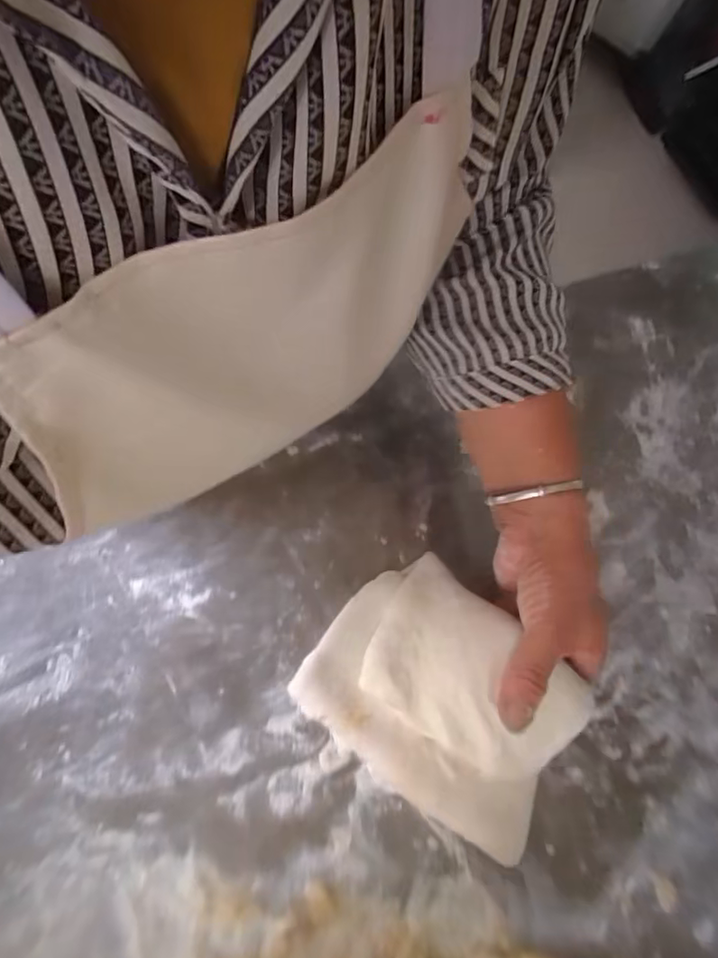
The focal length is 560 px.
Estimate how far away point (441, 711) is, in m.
0.349
